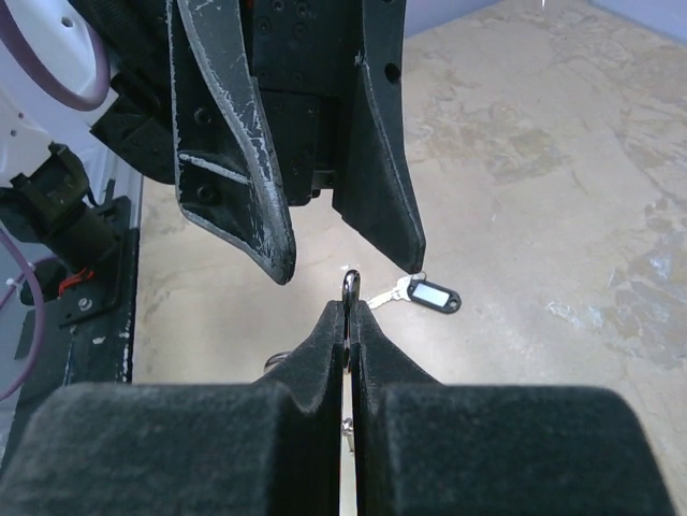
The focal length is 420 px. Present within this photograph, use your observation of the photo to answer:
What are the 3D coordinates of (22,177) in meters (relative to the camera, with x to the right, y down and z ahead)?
(-0.303, -0.079, 0.384)

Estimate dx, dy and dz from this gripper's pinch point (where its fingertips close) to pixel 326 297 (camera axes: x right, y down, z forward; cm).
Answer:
(-2.1, 1.6, 24.7)

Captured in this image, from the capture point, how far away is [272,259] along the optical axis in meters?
0.126

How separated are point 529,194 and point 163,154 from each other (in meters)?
0.330

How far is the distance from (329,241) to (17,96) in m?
0.558

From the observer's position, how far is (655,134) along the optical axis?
422 millimetres

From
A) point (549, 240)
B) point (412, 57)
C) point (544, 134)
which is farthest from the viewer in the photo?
point (412, 57)

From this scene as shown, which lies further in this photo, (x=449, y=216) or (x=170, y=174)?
(x=449, y=216)

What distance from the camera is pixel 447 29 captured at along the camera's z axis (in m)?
0.670

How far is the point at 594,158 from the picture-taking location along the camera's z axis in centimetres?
42.2

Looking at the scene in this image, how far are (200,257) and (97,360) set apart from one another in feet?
0.476

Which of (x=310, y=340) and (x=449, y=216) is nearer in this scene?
(x=310, y=340)

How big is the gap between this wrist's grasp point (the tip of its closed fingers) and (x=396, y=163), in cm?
5.4

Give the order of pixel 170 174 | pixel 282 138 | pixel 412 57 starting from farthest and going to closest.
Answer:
pixel 412 57, pixel 170 174, pixel 282 138

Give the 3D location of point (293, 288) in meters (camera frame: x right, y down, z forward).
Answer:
(-0.056, 0.024, 0.414)

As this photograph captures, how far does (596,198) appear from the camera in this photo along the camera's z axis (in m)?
0.390

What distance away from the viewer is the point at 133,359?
408 mm

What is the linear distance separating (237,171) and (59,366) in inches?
15.41

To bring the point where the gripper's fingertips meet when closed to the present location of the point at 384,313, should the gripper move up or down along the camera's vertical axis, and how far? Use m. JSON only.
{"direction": "down", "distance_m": 0.028}

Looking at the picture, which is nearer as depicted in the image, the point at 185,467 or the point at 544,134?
the point at 185,467

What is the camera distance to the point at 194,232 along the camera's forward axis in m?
0.507

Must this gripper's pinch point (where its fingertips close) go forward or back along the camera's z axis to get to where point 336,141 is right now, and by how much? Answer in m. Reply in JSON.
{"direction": "forward", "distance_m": 0.048}

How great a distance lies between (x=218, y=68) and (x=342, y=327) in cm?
9.3

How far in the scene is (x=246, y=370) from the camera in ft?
1.211

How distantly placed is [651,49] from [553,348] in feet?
1.433

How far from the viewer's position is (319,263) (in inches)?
16.73

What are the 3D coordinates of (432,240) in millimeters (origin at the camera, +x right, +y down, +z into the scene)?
(79, -23, 408)
